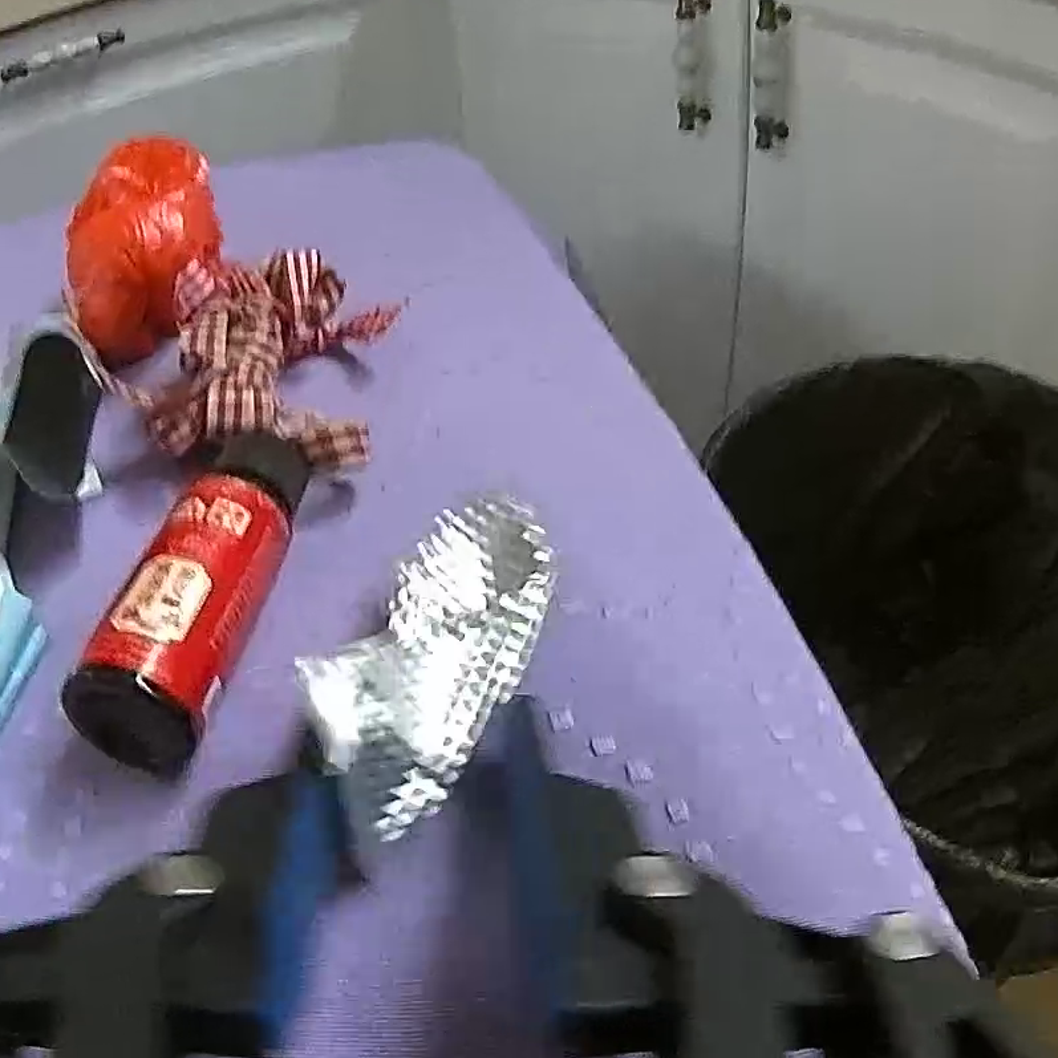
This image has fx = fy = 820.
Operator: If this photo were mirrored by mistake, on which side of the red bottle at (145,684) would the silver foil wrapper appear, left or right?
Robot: Left.
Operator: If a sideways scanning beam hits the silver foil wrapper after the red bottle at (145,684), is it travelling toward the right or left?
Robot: Right.
